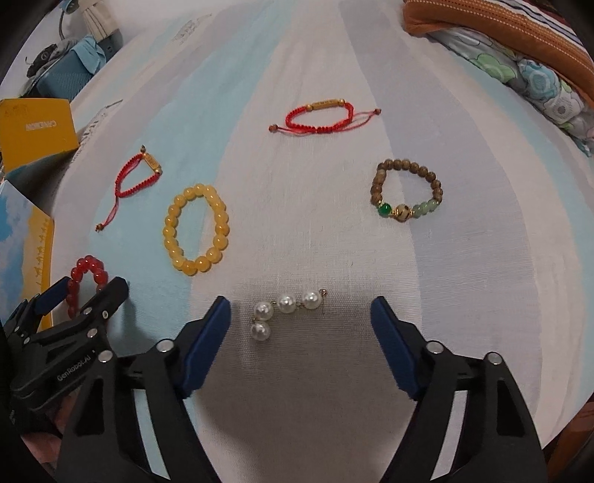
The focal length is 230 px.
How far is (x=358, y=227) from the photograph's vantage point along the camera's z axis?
15.1 centimetres

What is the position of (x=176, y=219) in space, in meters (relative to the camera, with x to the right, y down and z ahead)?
(-0.098, -0.018, 0.157)

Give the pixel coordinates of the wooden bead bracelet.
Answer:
(407, 191)

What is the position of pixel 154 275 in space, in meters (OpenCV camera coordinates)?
(-0.111, 0.025, 0.143)

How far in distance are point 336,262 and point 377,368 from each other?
7.1 cm

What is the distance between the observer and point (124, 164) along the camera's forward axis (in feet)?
0.64

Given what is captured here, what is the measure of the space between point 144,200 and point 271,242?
0.13m

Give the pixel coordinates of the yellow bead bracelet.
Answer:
(196, 230)

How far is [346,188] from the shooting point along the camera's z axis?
0.538 feet

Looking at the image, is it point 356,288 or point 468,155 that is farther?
point 468,155

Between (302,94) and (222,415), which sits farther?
(302,94)

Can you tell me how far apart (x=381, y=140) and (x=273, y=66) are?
0.738ft

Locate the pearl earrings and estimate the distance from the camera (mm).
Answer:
(287,302), 132 mm

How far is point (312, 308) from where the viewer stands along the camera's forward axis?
13.2cm

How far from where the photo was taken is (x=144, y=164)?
7.53 inches

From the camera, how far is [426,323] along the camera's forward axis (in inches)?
4.92

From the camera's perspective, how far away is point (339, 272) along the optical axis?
14.0 centimetres

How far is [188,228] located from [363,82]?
272 millimetres

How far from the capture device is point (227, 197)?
0.544 ft

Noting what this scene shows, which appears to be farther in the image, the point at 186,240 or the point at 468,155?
the point at 468,155
